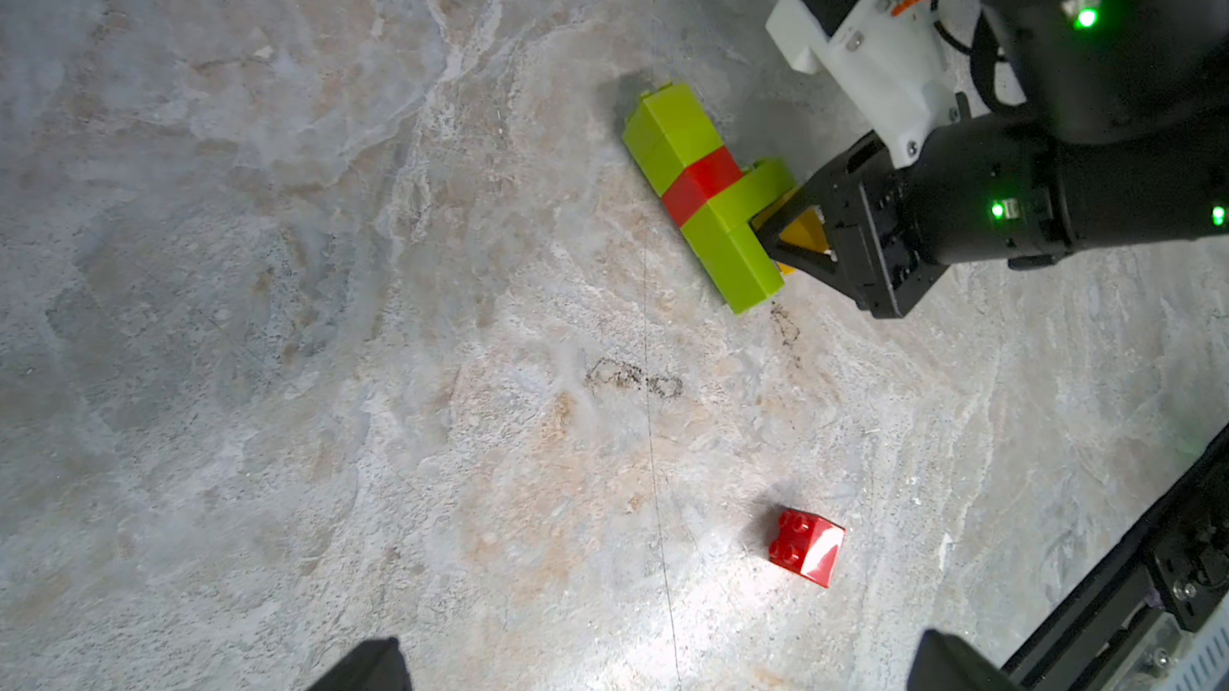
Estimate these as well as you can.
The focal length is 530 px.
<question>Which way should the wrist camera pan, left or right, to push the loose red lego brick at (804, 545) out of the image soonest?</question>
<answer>Left</answer>
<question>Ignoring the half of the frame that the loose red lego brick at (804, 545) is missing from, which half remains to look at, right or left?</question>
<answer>Right</answer>
